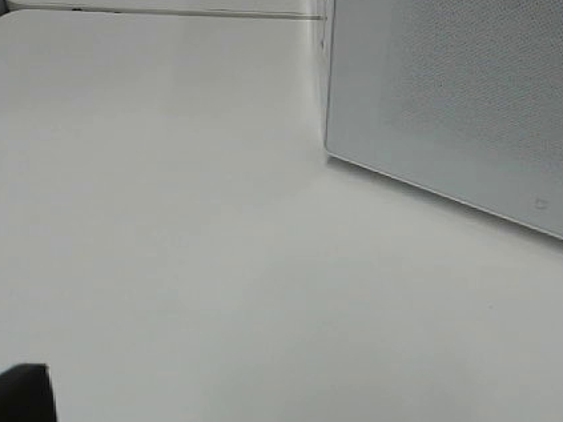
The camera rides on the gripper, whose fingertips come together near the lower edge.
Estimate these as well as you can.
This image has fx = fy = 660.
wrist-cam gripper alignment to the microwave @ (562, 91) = 13.8 centimeters to the right, 1.8 centimeters up
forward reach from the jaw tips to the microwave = 27.5 centimeters
